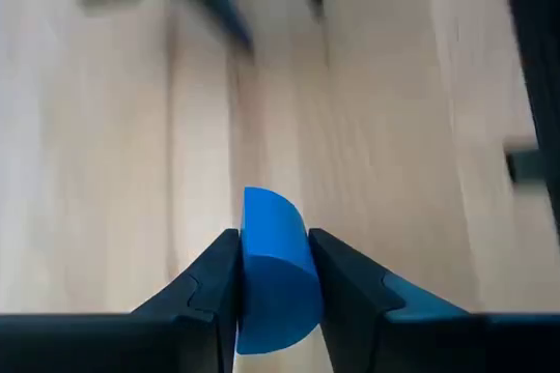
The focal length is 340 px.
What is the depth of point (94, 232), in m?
0.24
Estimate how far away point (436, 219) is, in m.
0.20
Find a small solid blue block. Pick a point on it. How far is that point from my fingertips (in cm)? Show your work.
Where the fingertips would meet: at (270, 248), depth ≈ 11.0 cm
Small solid blue block: at (283, 304), depth ≈ 8.3 cm
Forward = object depth − fingertip depth = 8.3 − 11.0 = -2.7 cm
Right of the fingertips ≈ 0.1 cm
Down from the fingertips ≈ 0.9 cm
Total distance = √(forward² + right² + down²) = √((-2.7)² + 0.1² + 0.9²) = 2.8 cm
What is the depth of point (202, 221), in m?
0.23
